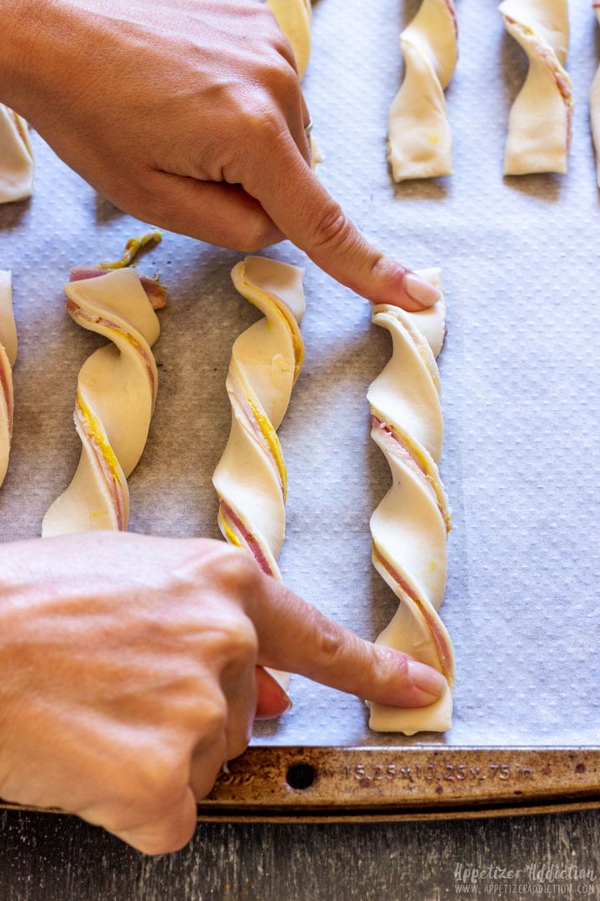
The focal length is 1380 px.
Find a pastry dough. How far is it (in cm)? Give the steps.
Position in the image: (414, 507)
Edges: (417, 731), (421, 273)
Apparent size = √((421 - 417)² + (731 - 273)²) = 458 px
Real size ≈ 15.3 cm
Distance = focal length × real size / apparent size = 1380 × 15.3 / 458 = 46.1 cm
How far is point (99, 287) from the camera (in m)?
0.504
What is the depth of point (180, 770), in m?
0.366
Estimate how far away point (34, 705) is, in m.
0.370
